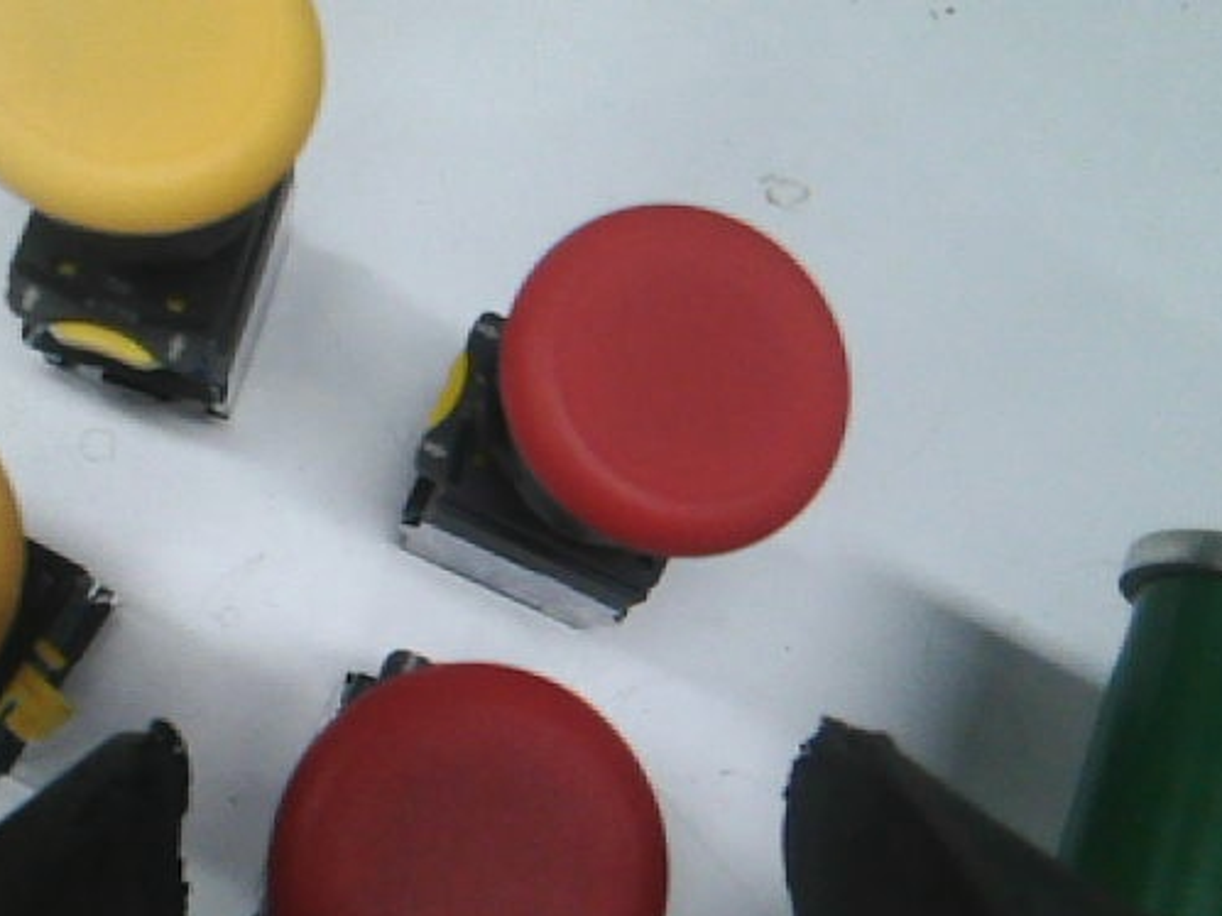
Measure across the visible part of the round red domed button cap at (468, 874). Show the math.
Actual size: about 3.8 cm
Endpoints: (270, 874), (664, 874)
Size in pixels = 664 - 270 = 394 px
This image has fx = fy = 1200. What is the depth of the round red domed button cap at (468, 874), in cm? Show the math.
Depth = focal length * actual size / size in pixels = 1200 * 3.8 / 394 = 11.6 cm
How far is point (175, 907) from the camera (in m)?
0.117
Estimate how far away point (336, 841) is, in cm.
11.1
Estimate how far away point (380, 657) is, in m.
0.190
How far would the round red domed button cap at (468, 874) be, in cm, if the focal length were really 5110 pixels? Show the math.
Depth = focal length * actual size / size in pixels = 5110 * 3.8 / 394 = 49.3 cm
